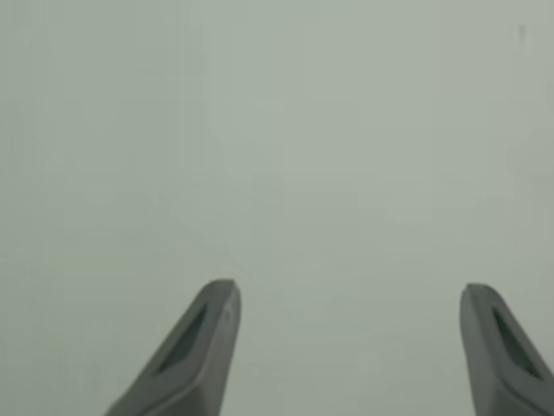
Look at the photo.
Can you tell how far pixel 131,91 is from the camera (centimetres)? A rough figure will do.
=> 70cm
Depth estimate for pixel 166,129, please. Answer in centimetres. A rough figure will do.
=> 71cm
camera to pixel 206,261 distance pls
Answer in centimetres. A rough figure will do.
=> 74cm
Pixel 28,69 — depth (centimetres)? A rough figure will do.
=> 73cm
